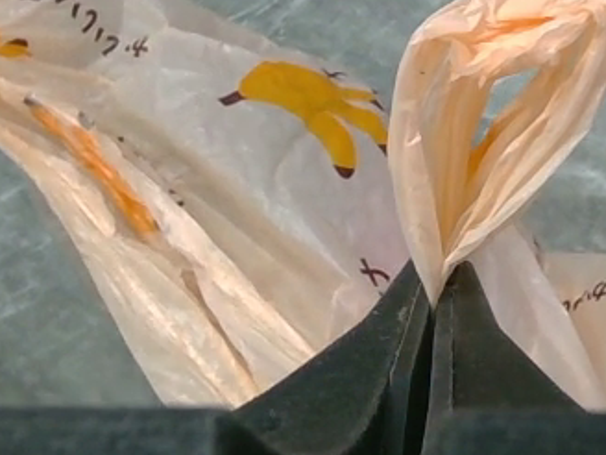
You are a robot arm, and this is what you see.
Tell me how far into the scene the surface at 355,433 sits, measured from the camera.
Answer: About 70 mm
Roughly how far is the surface at 390,45 from the surface at 263,235 in the actual scene?
Answer: About 254 mm
Quick one: depth of the surface at 499,39?
Answer: About 119 mm
How far does the surface at 412,280 lie from the point of view of this shot?
Answer: About 129 mm
